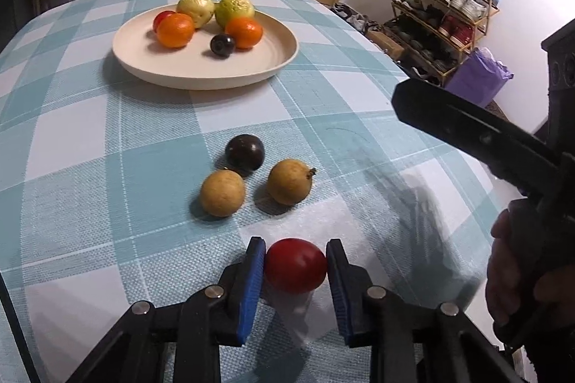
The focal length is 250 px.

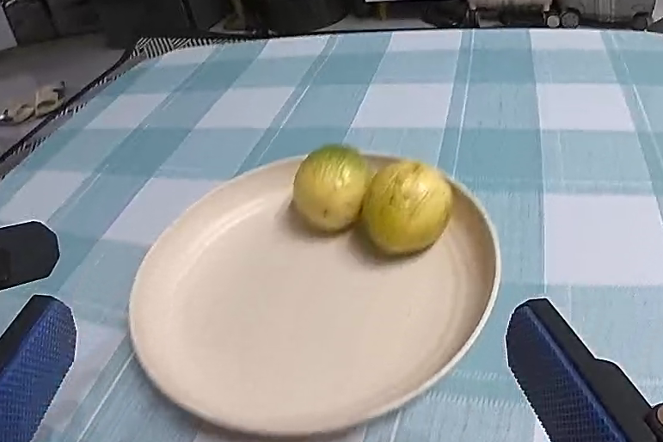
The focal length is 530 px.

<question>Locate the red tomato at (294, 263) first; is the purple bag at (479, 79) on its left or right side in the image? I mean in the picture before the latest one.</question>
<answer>Right</answer>
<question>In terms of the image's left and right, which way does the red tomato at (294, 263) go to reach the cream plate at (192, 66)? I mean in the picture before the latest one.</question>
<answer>Left</answer>
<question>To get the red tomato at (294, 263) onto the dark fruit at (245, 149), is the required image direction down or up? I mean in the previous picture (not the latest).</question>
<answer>Up</answer>
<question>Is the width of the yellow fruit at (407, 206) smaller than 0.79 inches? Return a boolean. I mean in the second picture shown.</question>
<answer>False</answer>
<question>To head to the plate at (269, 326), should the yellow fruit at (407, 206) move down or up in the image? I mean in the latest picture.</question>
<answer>Down</answer>
